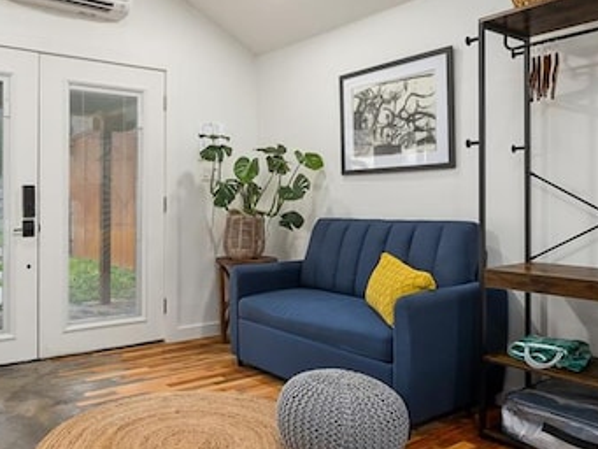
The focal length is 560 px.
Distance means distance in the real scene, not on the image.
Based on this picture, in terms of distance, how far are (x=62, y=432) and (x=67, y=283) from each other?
1495 mm

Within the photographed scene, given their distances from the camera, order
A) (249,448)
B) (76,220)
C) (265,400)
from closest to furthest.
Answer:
(249,448)
(265,400)
(76,220)

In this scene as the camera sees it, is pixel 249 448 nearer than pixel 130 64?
Yes

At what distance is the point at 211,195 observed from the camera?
15.3 ft

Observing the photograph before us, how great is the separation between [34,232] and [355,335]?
2.32 metres

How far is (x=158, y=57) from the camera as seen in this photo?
4.34 meters

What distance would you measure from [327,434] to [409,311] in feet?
2.38

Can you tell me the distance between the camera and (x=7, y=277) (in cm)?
368

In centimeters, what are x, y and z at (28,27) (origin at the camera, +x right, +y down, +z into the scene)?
(-188, -137, 369)

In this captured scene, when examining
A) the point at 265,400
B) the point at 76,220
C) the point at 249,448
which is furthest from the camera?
the point at 76,220

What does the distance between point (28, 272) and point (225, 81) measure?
2.26 meters

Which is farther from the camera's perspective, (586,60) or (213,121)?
(213,121)

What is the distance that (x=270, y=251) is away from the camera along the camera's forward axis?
499 cm

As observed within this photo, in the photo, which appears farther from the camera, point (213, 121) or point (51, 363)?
point (213, 121)

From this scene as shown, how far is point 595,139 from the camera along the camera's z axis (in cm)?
296

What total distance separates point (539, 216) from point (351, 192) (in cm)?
141

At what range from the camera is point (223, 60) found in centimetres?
477

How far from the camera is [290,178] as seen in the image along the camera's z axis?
4.72 meters

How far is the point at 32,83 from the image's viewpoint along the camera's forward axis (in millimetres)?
3712

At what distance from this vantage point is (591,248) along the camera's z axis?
2998 mm

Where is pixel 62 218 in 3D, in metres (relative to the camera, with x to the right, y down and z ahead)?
(-1.70, -0.04, 3.86)

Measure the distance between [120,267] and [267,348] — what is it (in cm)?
142

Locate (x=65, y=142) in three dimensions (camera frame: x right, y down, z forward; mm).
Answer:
(-1680, -587, 3871)
